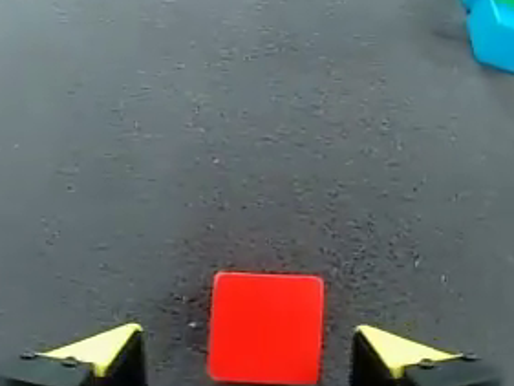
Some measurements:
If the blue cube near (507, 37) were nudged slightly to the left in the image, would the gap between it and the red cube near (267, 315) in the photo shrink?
yes
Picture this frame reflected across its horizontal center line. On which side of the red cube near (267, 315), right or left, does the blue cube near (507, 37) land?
right
